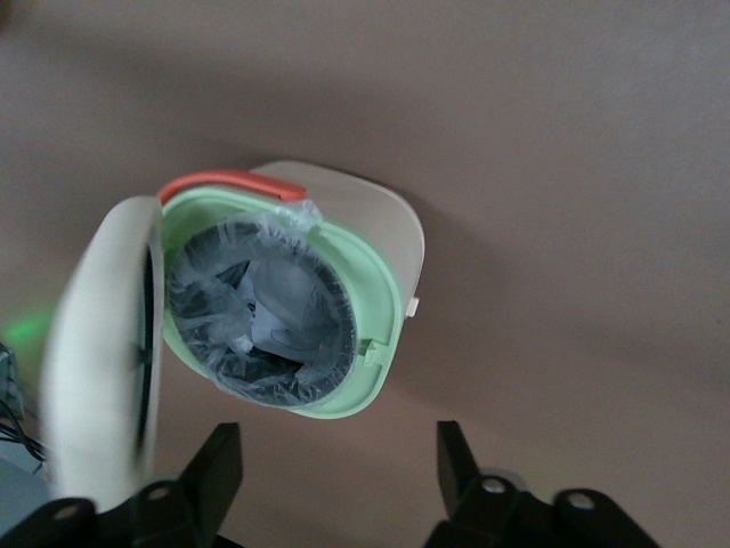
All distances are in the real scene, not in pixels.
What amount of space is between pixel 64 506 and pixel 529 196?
378 millimetres

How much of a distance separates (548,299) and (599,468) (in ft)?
0.702

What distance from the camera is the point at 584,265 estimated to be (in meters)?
0.397

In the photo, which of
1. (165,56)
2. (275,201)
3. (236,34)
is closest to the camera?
(275,201)

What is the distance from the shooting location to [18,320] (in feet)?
2.154

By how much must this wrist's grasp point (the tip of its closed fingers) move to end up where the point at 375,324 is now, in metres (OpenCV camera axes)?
(0.013, -0.022, 0.124)

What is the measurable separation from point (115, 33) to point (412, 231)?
35.9 centimetres

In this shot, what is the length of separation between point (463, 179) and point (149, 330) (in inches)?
11.11

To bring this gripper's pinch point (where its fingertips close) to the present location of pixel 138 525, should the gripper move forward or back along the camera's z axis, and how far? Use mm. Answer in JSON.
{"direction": "back", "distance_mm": 67}

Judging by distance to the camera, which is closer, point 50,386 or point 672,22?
point 50,386

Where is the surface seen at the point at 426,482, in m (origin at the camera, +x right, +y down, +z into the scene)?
(0.071, 0.264, 0.557)

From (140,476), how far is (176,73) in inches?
14.58

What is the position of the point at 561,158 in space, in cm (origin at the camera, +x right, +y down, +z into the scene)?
(16.1, -9.8, 36.8)

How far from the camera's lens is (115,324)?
0.224 m

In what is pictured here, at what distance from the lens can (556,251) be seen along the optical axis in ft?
1.311

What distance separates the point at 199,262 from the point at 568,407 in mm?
393

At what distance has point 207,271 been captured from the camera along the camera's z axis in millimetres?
279

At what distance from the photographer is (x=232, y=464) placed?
0.134m

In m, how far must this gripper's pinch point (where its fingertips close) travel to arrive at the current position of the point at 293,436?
0.474

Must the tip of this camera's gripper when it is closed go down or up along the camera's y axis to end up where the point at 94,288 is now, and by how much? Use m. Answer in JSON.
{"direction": "up", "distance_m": 0.046}

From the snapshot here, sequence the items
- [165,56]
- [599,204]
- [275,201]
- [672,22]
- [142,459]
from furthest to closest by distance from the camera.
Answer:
[165,56], [599,204], [672,22], [275,201], [142,459]

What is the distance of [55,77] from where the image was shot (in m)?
0.472

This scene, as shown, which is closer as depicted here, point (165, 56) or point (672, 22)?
point (672, 22)

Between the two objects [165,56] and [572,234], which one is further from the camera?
[165,56]

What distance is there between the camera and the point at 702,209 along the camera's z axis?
1.162 ft

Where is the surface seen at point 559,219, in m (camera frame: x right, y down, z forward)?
(0.168, -0.049, 0.388)

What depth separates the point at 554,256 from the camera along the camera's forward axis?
402 mm
